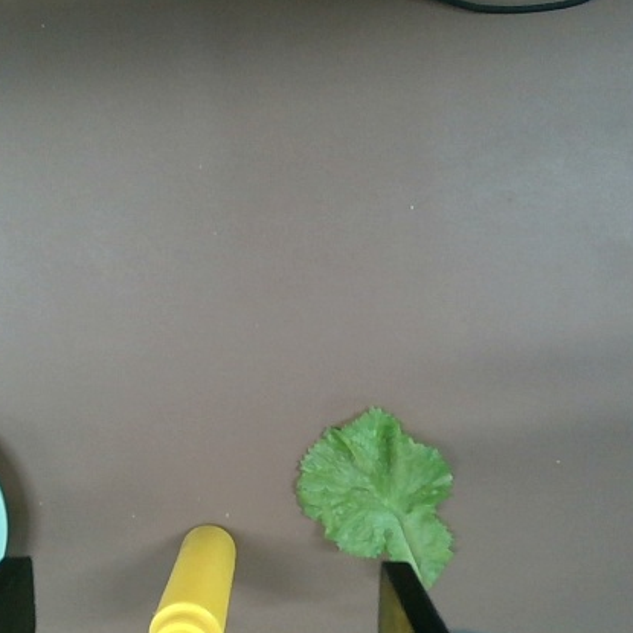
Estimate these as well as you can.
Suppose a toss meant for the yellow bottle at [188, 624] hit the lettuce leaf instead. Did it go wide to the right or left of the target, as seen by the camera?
Right.
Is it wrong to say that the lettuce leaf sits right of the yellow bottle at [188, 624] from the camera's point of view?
No.
